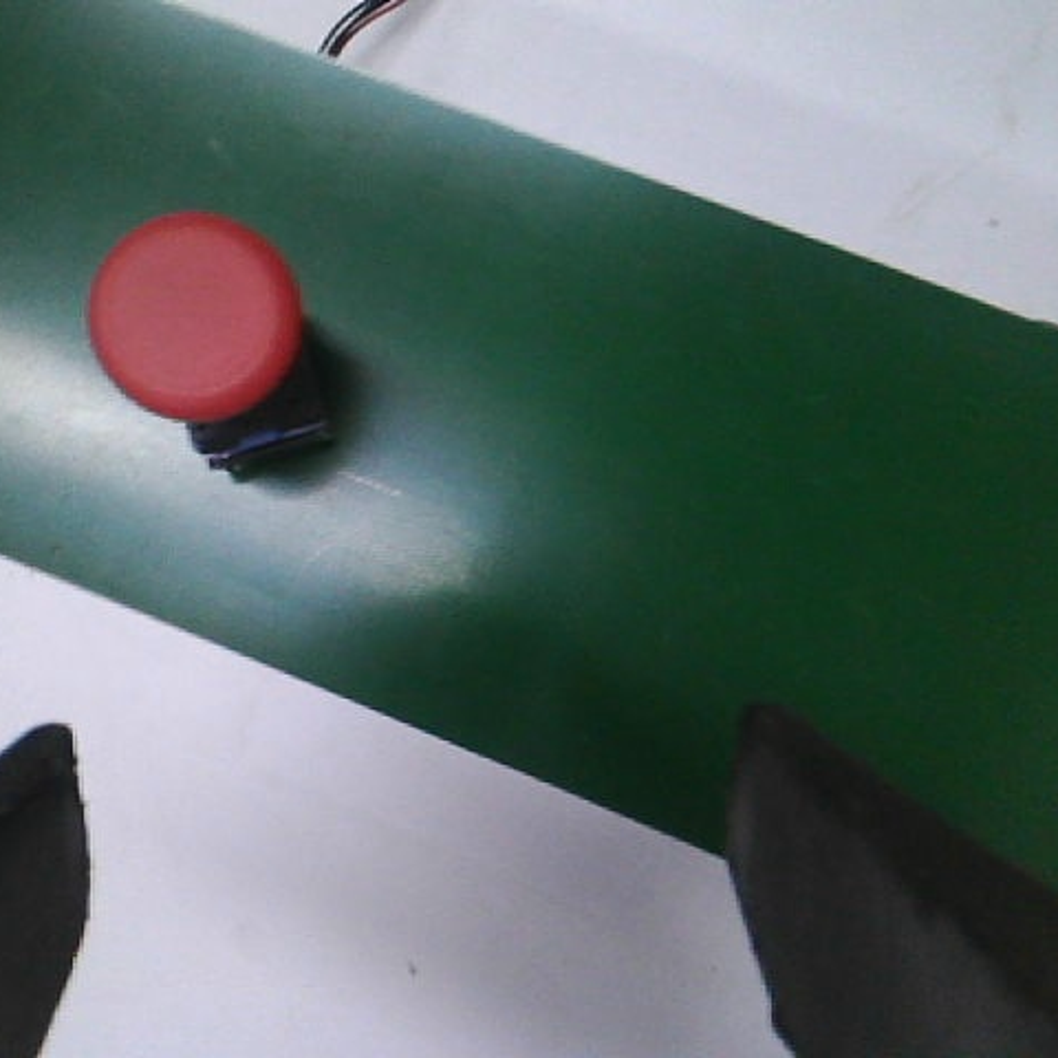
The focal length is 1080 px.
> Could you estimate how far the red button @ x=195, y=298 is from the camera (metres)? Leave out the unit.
0.172
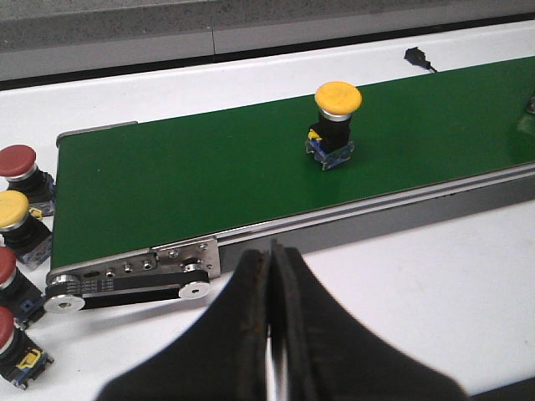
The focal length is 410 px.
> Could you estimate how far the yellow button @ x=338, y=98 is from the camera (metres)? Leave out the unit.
0.330
